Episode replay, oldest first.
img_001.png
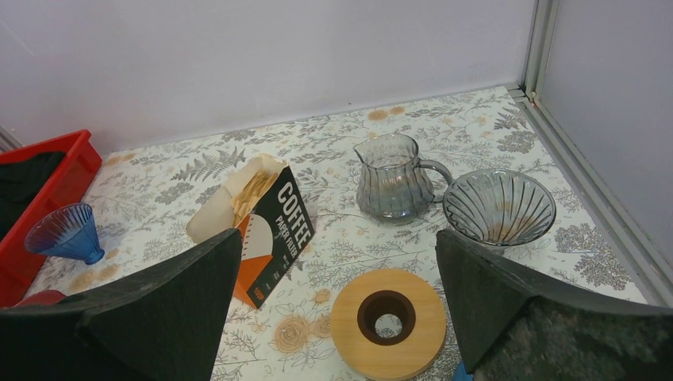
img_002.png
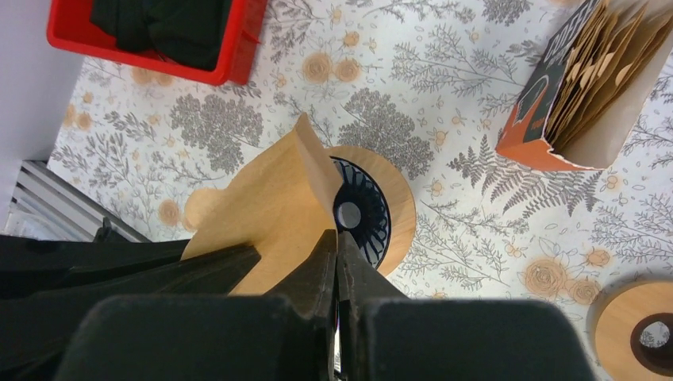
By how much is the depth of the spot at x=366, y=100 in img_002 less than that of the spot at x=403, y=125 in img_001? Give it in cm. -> 21.8 centimetres
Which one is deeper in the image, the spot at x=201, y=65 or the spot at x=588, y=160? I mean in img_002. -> the spot at x=201, y=65
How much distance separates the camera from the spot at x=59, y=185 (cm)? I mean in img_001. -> 62.9 centimetres
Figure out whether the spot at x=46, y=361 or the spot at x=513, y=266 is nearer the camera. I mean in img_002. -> the spot at x=46, y=361
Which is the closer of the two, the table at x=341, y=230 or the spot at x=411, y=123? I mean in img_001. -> the table at x=341, y=230
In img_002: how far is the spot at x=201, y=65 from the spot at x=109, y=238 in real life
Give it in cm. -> 31.3 centimetres
